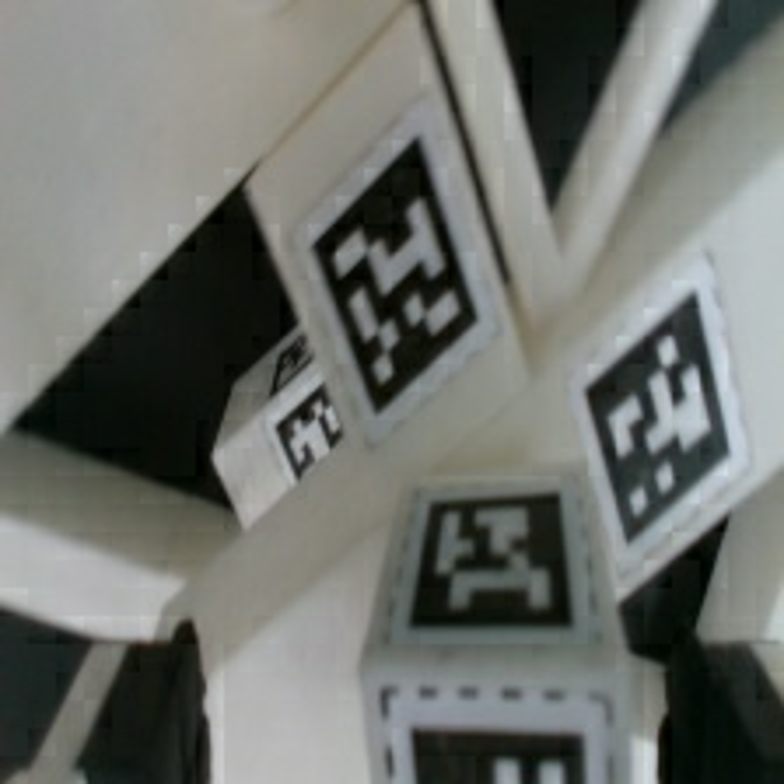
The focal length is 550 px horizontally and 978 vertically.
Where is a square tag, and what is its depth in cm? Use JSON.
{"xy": [397, 250], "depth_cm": 9.1}
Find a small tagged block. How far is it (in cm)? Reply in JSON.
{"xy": [281, 421], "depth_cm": 17.0}
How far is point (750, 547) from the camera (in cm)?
20.4
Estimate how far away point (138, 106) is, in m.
0.083
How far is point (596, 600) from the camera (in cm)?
7.0
